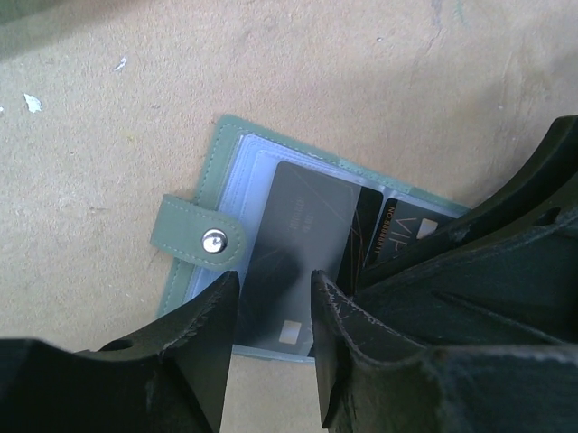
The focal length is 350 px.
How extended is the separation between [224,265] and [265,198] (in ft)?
0.12

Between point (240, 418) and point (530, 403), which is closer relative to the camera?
point (530, 403)

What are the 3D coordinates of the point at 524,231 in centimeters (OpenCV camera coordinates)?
(8.0, 0.4, 12.0)

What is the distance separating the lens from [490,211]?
150mm

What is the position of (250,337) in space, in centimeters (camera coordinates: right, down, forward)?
(-2.0, 5.4, 16.1)

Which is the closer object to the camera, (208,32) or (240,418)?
(208,32)

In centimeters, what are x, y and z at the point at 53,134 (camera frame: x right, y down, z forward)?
(-9.6, -3.4, 13.9)

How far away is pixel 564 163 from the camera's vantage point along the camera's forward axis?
140mm

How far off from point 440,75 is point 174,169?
0.459 ft

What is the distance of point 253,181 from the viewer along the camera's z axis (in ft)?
0.51

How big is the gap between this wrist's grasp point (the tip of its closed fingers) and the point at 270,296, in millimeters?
16

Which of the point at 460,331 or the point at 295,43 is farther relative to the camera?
the point at 295,43

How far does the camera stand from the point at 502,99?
0.19 m

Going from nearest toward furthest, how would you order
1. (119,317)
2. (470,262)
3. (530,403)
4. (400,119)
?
1. (530,403)
2. (470,262)
3. (119,317)
4. (400,119)

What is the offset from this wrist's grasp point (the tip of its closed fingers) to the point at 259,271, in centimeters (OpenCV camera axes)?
(-0.7, -0.1, 1.0)

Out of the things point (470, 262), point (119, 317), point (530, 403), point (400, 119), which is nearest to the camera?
point (530, 403)

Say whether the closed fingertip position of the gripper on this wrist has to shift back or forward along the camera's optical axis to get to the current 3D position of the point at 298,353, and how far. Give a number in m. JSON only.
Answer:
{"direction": "forward", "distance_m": 0.019}

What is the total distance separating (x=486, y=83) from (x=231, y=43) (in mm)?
135

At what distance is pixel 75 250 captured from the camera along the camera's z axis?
0.15m

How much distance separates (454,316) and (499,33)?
0.503 feet

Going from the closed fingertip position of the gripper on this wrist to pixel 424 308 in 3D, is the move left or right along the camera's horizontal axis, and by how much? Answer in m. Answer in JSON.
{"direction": "right", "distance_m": 0.059}

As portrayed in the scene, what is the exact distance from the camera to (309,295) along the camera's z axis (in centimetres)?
16.5

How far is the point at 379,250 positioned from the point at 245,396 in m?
0.10

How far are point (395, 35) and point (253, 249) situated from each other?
0.407 ft

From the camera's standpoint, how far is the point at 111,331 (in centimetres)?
15.5

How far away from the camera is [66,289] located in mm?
148

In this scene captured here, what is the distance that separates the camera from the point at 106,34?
13.9 cm
